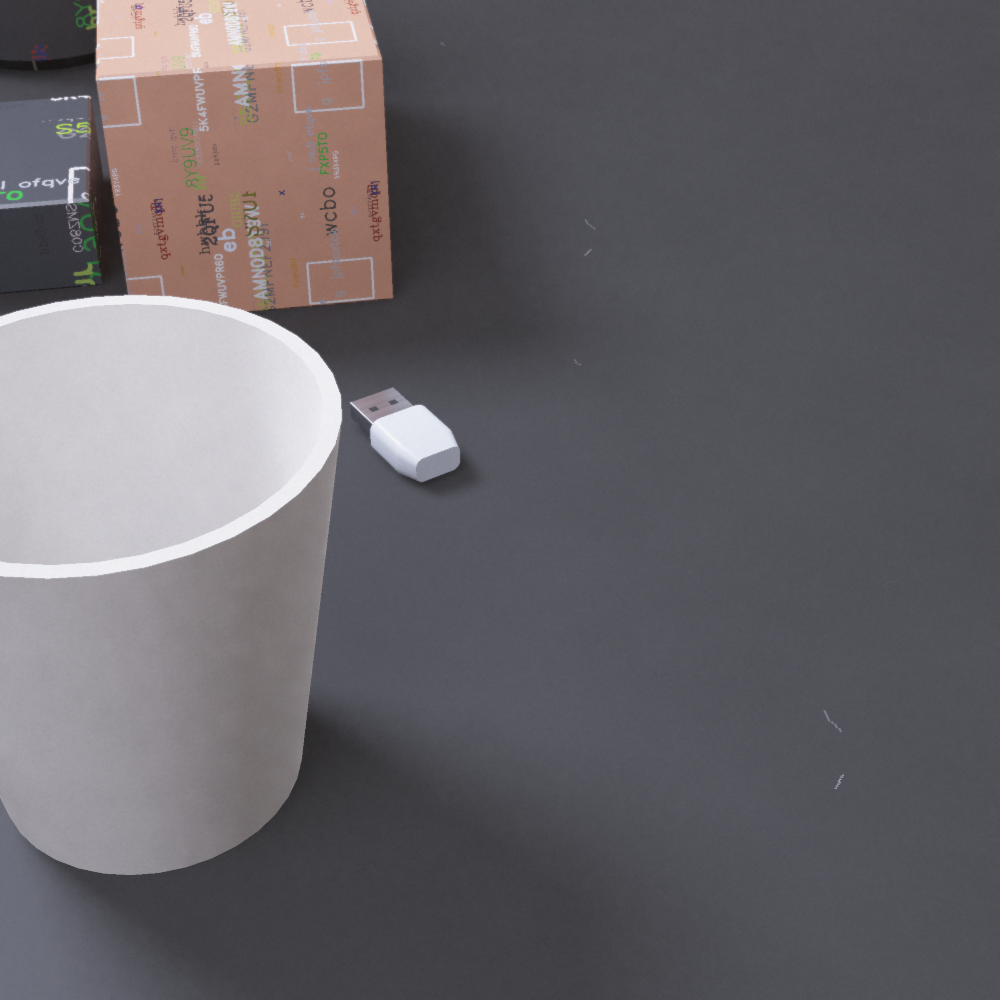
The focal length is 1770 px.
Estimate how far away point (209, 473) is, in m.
0.330
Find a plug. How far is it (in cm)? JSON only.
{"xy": [406, 435], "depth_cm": 40.4}
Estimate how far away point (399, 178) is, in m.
0.525
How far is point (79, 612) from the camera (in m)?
0.262
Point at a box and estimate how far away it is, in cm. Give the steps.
Position in the image: (247, 150)
Edge pixels: (108, 159), (385, 146)
Span in the image = √((385 - 108)² + (159 - 146)²) = 277 px
Real span ≈ 6.8 cm
Depth = focal length × real span / span in the image = 1770 × 6.8 / 277 = 43.5 cm
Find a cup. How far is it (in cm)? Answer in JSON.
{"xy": [172, 639], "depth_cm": 27.1}
